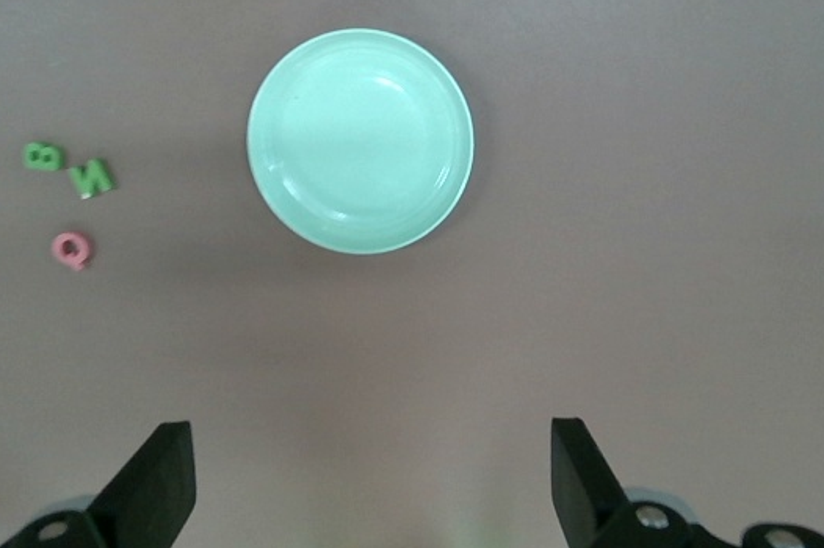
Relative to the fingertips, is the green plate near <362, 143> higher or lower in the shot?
Higher.
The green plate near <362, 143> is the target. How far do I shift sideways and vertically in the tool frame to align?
Left 1.2 in and up 2.9 in.
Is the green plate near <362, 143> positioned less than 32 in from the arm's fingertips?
Yes.
